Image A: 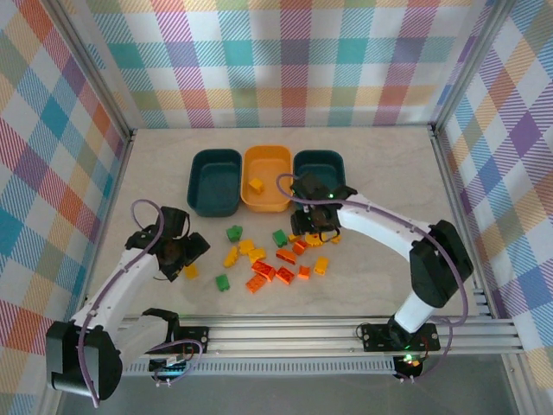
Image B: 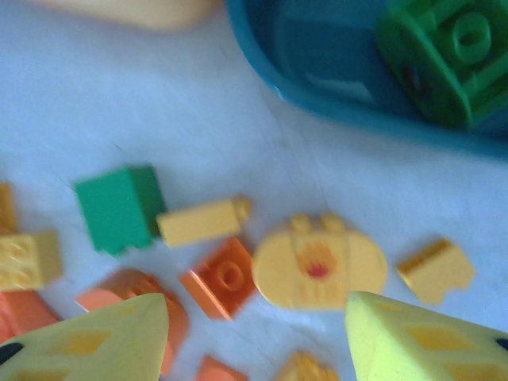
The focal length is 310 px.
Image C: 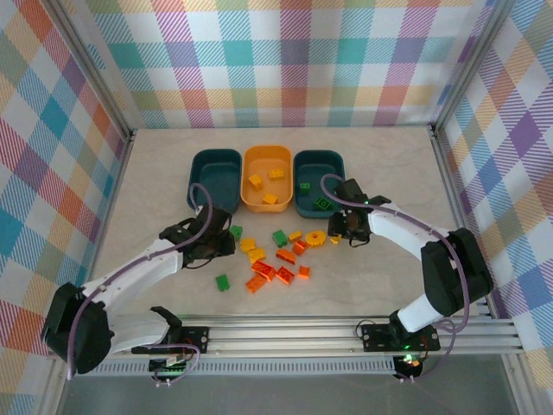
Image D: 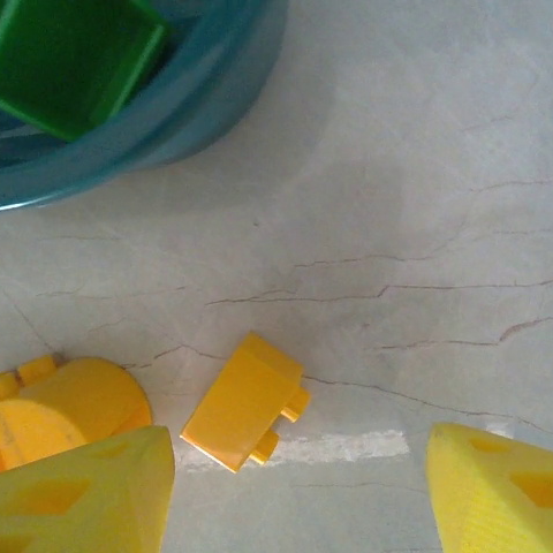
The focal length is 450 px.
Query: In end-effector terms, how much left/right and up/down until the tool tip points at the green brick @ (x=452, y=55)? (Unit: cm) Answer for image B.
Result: I'd say 7.8 centimeters right and 6.7 centimeters up.
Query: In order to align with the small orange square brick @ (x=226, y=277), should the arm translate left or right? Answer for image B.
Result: left
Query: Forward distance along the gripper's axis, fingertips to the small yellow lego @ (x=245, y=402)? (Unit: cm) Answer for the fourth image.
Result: 2.4 centimeters along the approach axis.
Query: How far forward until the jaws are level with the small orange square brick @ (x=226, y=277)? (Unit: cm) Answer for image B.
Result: Close to 6.0 centimeters.
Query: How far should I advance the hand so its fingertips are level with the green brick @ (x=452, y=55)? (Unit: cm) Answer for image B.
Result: I'd say 6.6 centimeters.
